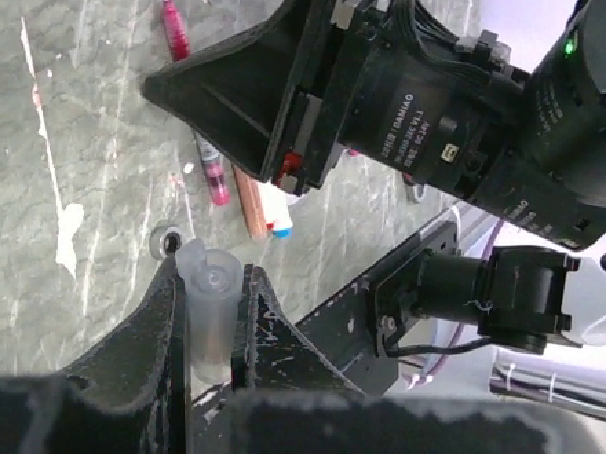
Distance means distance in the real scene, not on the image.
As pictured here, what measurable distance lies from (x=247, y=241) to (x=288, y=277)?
0.181 ft

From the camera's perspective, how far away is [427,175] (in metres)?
0.239

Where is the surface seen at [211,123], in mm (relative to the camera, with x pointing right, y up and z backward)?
(-43, 48, -272)

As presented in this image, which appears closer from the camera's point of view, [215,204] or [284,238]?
[215,204]

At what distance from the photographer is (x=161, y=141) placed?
1.002ft

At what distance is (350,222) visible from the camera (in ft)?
1.591

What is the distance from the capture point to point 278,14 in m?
0.226

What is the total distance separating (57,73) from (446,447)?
0.257 meters

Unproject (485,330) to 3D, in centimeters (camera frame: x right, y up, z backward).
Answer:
(15.6, -9.0, -53.5)

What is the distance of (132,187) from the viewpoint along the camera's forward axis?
29.3 cm

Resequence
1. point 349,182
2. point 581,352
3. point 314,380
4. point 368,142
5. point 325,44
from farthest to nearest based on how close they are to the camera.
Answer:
point 581,352, point 349,182, point 368,142, point 325,44, point 314,380

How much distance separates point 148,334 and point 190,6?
0.261m

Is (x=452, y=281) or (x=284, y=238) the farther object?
(x=452, y=281)

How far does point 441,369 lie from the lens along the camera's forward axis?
26.93 inches

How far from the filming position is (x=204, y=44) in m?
0.325

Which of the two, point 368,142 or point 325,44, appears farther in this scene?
point 368,142

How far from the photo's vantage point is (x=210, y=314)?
0.105 metres

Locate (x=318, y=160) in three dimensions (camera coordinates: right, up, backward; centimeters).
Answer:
(0.6, 2.7, -24.1)

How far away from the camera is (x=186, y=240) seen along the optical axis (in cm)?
32.9

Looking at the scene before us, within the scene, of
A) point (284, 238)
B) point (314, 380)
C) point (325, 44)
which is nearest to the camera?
point (314, 380)

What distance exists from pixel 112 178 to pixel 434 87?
15.5 cm

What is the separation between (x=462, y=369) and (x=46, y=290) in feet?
1.962

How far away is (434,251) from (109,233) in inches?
15.27
